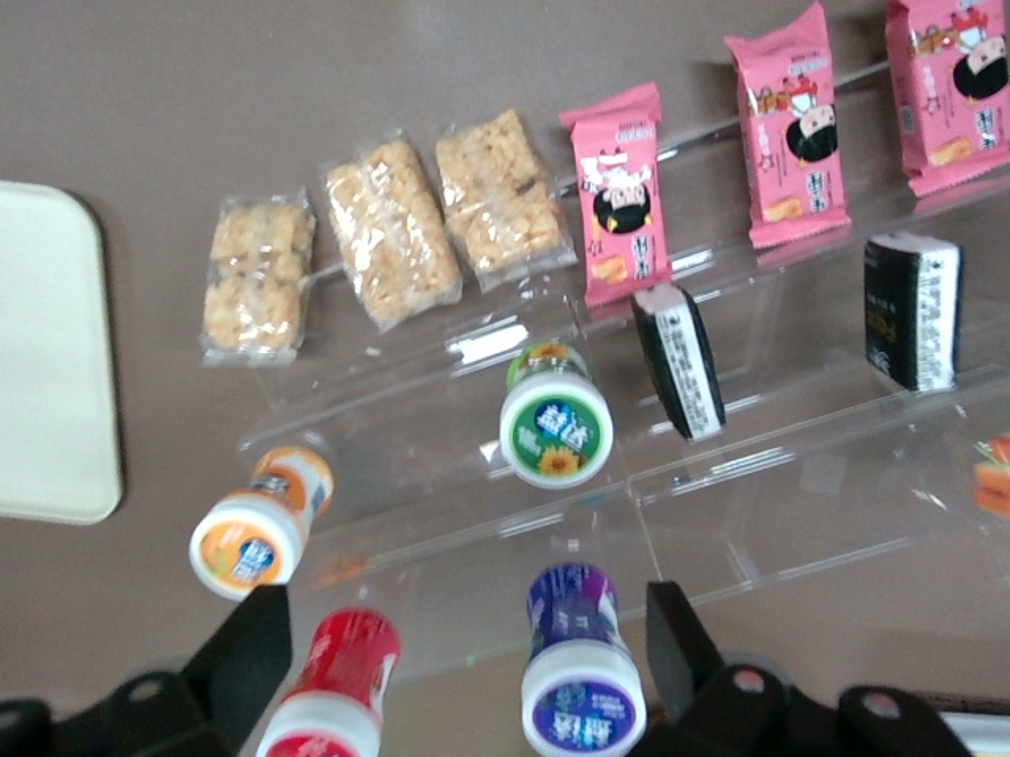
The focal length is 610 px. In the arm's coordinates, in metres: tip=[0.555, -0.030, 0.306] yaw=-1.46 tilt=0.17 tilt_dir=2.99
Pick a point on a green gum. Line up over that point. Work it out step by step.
Green gum: at (556, 423)
Spot straight below the gripper: (506, 397)
Offset right in the picture ≈ 0.024 m
Offset up in the picture ≈ -0.011 m
Picture right, in the arm's axes = (cos(yaw), sin(yaw)) = (cos(-1.46), sin(-1.46)) = (0.111, -0.994)
Picture up, in the arm's axes = (-sin(yaw), cos(yaw)) = (0.994, 0.111)
Move = offset right * picture right + offset up * picture up = 0.024 * (0.111, -0.994) + (-0.011) * (0.994, 0.111) = (-0.008, -0.025) m
Target = tip + move = (0.555, -0.030) + (-0.008, -0.025) = (0.547, -0.055) m
Distance to move = sqrt((-0.008)^2 + (-0.025)^2) = 0.026 m
Lined up before moving (within 0.02 m)? 0.026 >= 0.02, so no
